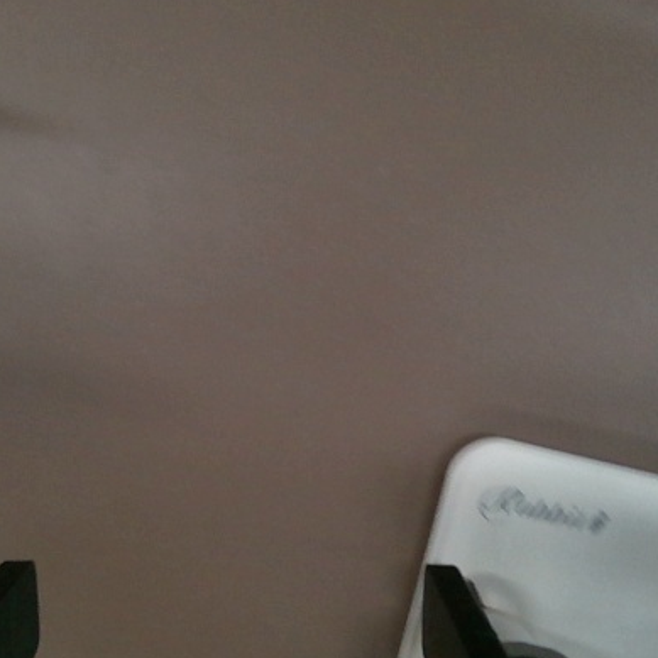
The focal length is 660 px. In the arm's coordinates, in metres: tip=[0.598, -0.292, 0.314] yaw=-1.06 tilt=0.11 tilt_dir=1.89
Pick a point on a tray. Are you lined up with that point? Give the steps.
Tray: at (621, 599)
Where the gripper would land: (306, 405)
Error right in the picture: about 0.223 m
Error up in the picture: about -0.141 m
Picture right, in the arm's axes = (cos(yaw), sin(yaw)) = (cos(-1.06), sin(-1.06)) = (0.489, -0.872)
Picture up, in the arm's axes = (-sin(yaw), cos(yaw)) = (0.872, 0.489)
Move = error right * picture right + error up * picture up = 0.223 * (0.489, -0.872) + (-0.141) * (0.872, 0.489) = (-0.014, -0.263) m
Goal = tip + move = (0.598, -0.292) + (-0.014, -0.263) = (0.584, -0.555) m
Length of the move = sqrt((-0.014)^2 + (-0.263)^2) = 0.263 m
Lined up (within 0.02 m)? 0.263 >= 0.02, so no
